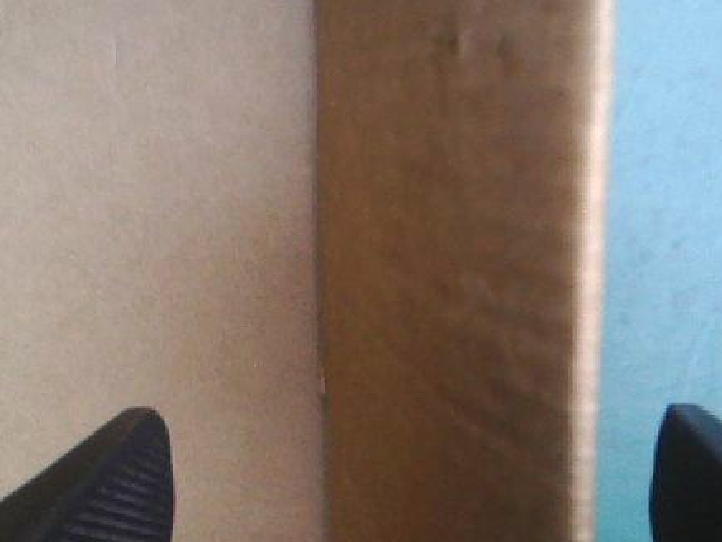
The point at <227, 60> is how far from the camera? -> 17.4 cm.
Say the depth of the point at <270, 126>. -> 17.6 cm.
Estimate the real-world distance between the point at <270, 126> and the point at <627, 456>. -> 11.1 cm.
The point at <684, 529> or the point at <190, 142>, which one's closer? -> The point at <684, 529>.
